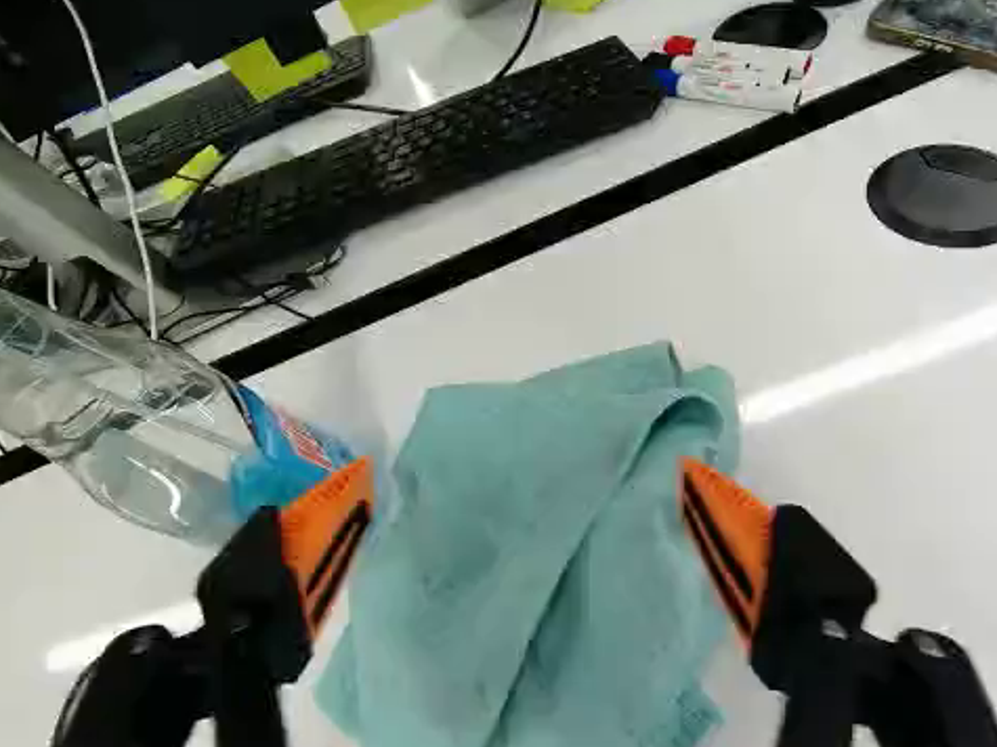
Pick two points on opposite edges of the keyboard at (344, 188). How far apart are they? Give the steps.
Real size ~ 43.9 cm
Endpoints: (165, 258), (647, 72)
Size in the image = sqrt((647 - 165)**2 + (258 - 72)**2) = 517 px
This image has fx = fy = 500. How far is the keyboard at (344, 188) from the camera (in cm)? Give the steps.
Distance = focal length * real size / size in the image = 500 * 43.9 / 517 = 42.5 cm
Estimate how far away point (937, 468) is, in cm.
24.3
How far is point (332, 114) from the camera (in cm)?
55.5
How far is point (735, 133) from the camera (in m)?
0.38
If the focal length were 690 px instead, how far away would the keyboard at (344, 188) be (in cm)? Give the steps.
Distance = focal length * real size / size in the image = 690 * 43.9 / 517 = 58.6 cm
